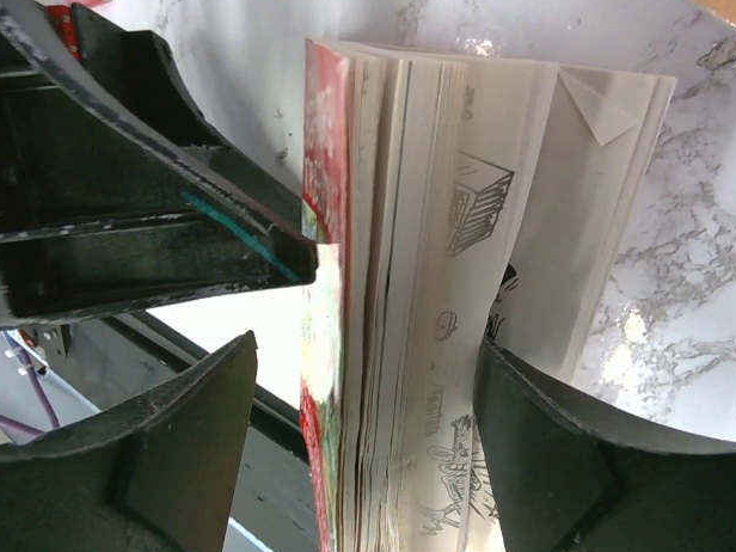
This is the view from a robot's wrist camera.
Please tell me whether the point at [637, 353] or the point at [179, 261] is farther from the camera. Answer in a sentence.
Between the point at [637, 353] and the point at [179, 261], the greater distance from the camera belongs to the point at [637, 353].

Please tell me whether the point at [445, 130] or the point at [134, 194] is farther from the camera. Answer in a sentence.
Between the point at [445, 130] and the point at [134, 194], the greater distance from the camera belongs to the point at [134, 194].

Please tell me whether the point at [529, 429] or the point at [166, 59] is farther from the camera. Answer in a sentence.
Between the point at [529, 429] and the point at [166, 59], the greater distance from the camera belongs to the point at [166, 59].

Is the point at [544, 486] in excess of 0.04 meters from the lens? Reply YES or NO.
YES

